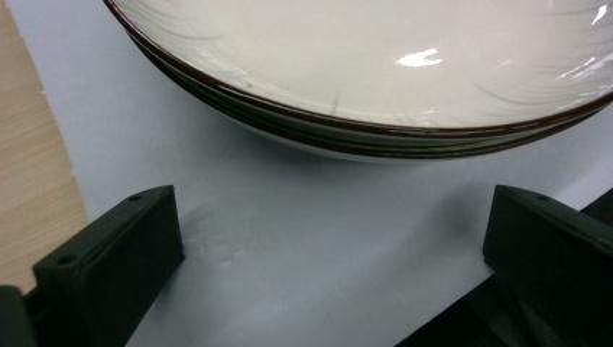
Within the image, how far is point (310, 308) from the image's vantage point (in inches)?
3.55

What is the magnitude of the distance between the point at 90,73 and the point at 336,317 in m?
0.126

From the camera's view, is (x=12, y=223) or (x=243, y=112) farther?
(x=12, y=223)

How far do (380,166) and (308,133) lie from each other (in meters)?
0.048

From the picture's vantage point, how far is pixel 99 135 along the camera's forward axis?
0.110 meters

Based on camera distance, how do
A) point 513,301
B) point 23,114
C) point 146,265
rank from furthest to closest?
point 23,114, point 513,301, point 146,265

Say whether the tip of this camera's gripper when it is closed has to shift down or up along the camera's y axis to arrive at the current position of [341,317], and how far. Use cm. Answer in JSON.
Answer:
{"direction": "down", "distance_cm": 3.4}

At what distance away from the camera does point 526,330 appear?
0.289 feet

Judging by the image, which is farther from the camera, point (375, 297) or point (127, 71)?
point (127, 71)

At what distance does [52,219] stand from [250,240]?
0.081 metres

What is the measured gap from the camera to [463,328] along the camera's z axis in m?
0.089

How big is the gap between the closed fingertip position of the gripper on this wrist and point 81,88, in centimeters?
10.2

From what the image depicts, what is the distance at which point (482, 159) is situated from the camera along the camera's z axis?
110 millimetres

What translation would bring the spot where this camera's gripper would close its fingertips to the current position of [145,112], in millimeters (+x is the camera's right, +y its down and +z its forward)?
(-69, -30, 1)

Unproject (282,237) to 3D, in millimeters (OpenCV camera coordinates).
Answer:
(-7, 20, 98)

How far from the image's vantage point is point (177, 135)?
0.111 m

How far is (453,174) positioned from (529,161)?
29 mm

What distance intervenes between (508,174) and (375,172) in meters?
0.047

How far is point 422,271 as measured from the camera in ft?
0.312

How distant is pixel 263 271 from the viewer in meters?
0.094

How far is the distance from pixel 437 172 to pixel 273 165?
5.6 cm

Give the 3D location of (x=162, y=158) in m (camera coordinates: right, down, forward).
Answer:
(-0.049, -0.005, 0.107)

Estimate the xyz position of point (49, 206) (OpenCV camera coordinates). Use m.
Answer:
(-0.099, 0.012, 0.120)

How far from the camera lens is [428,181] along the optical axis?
0.107 m

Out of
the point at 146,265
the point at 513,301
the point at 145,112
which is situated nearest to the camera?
the point at 146,265

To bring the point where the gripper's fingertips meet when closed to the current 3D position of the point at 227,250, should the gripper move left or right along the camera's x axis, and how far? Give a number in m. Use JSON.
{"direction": "left", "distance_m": 0.034}
